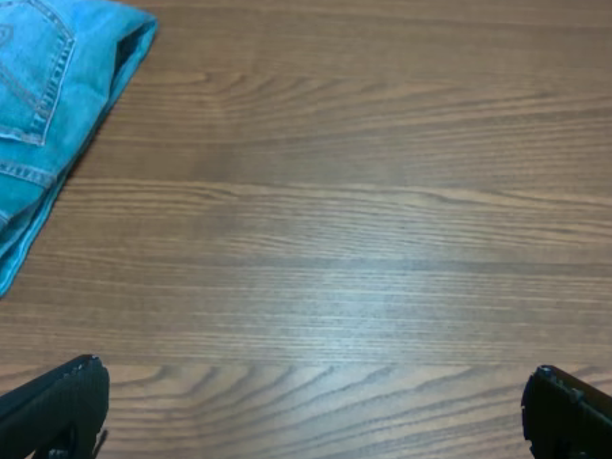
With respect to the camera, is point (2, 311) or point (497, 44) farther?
point (497, 44)

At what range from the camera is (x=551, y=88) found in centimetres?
46.8

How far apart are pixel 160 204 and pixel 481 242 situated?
0.293m

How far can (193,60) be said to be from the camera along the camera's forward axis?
0.451m

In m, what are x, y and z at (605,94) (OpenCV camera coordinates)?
(0.330, -0.149, 0.470)

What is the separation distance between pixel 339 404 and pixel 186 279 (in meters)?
0.162

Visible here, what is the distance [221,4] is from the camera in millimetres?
478

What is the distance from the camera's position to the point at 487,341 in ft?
1.218

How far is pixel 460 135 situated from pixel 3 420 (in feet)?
1.450

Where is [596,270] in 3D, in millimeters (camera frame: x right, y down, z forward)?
(270, 38, 399)

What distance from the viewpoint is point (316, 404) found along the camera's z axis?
348 mm

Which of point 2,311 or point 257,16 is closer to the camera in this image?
point 2,311

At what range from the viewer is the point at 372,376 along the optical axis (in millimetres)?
357

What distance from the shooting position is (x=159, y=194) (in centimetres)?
39.9

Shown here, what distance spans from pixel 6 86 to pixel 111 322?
0.218m

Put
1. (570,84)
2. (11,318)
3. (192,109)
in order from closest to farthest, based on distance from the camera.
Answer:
(11,318)
(192,109)
(570,84)

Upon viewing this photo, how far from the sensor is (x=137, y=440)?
332 millimetres

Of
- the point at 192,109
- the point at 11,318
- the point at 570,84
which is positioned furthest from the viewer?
the point at 570,84

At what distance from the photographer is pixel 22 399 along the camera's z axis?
0.236ft

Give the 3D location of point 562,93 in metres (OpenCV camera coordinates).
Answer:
(0.279, -0.148, 0.466)

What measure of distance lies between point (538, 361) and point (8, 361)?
0.428 metres

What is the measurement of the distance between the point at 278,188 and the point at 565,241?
0.899 ft

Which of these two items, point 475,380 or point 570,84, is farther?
point 570,84
